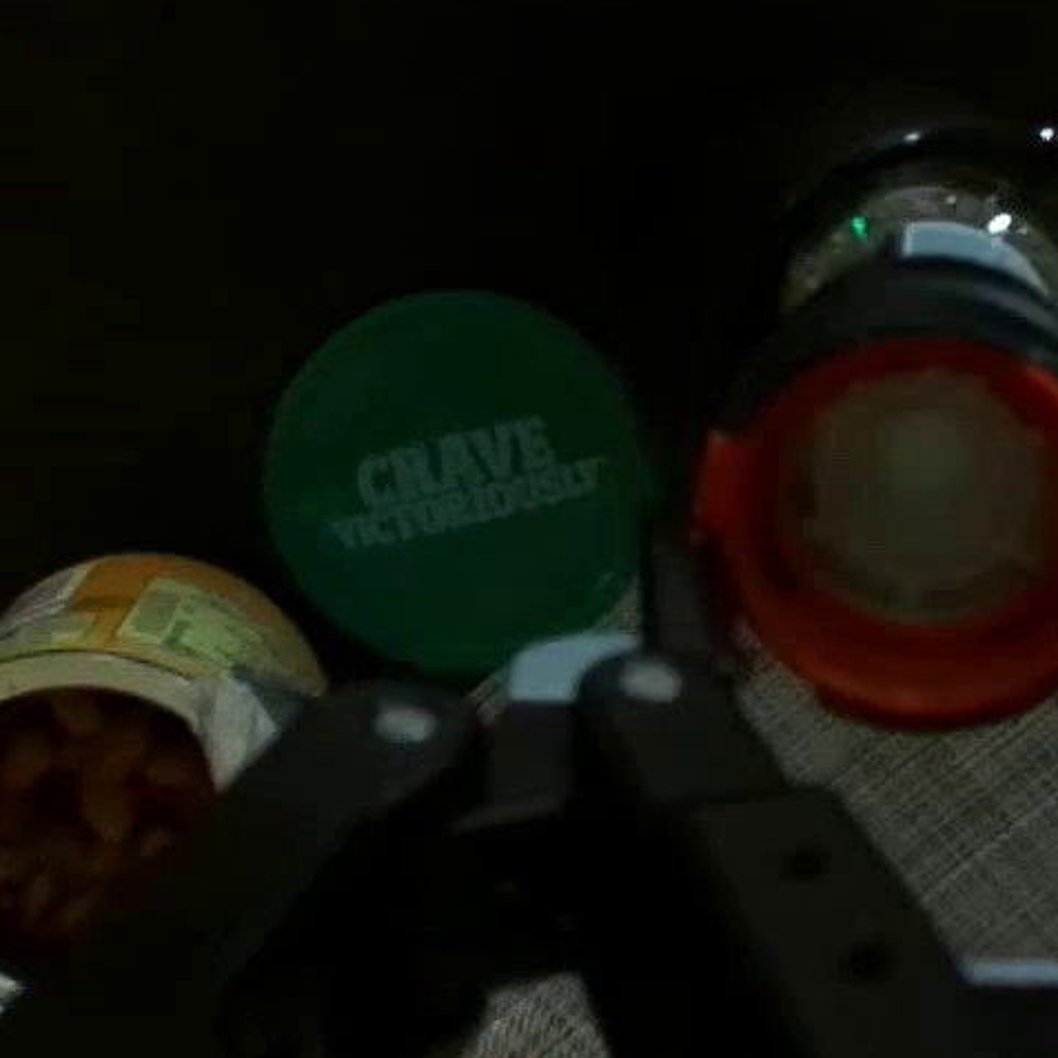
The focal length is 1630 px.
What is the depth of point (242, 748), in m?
0.326
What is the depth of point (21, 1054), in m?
0.086
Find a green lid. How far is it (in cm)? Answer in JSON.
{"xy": [458, 484], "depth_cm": 37.5}
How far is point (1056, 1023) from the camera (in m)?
0.092
